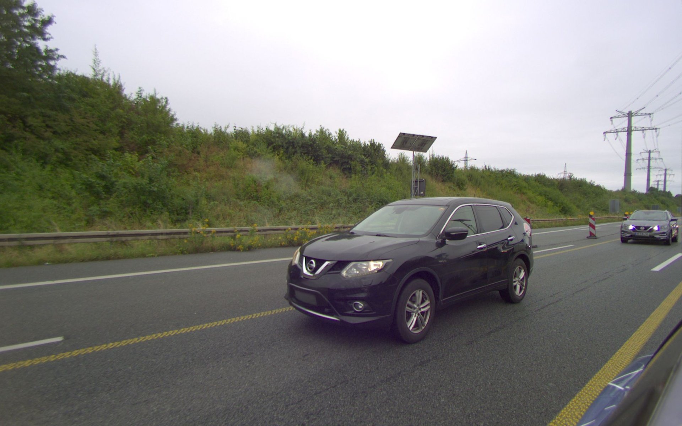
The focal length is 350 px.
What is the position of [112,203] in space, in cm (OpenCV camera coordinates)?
(-868, -19, 1364)

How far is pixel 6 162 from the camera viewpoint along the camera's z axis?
44.0 feet

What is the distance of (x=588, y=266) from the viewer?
9.15 meters

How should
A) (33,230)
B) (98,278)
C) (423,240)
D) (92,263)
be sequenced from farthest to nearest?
(33,230), (92,263), (98,278), (423,240)

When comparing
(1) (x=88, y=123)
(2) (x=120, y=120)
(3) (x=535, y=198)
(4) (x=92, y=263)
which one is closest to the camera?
(4) (x=92, y=263)

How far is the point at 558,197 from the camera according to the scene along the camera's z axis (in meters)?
49.6

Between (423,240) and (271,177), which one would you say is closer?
(423,240)

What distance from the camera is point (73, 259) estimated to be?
960 centimetres

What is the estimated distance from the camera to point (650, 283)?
279 inches

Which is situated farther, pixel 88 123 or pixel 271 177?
pixel 271 177

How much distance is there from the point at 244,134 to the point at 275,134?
2.23 metres

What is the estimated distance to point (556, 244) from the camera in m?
15.1

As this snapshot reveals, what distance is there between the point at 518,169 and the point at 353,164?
37.4m

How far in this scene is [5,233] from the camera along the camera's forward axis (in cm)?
1072

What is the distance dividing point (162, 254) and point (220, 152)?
12.1 metres

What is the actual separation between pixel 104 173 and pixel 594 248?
1952 cm

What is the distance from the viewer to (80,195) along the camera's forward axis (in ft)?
47.4

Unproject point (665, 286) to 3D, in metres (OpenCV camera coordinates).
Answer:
(6.41, 1.46, 6.87)

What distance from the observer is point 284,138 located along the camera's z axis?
25.7 meters

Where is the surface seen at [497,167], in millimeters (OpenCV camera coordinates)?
(23508, -5776, 51341)

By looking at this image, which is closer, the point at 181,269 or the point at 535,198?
the point at 181,269

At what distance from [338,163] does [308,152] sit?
351 cm

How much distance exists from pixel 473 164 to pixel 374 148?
22794 millimetres
